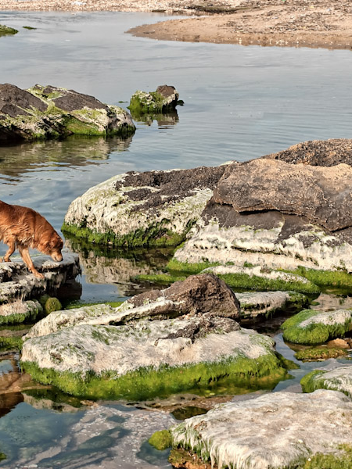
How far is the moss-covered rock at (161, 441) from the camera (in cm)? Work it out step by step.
Opposite edges: (147, 440), (172, 440)
Physical span ≈ 30.2 cm
Span in the image = 172 - 147 = 25 px
Focal length ≈ 740 px
Distance = focal length × physical span / span in the image = 740 × 30.2 / 25 = 893.9 cm
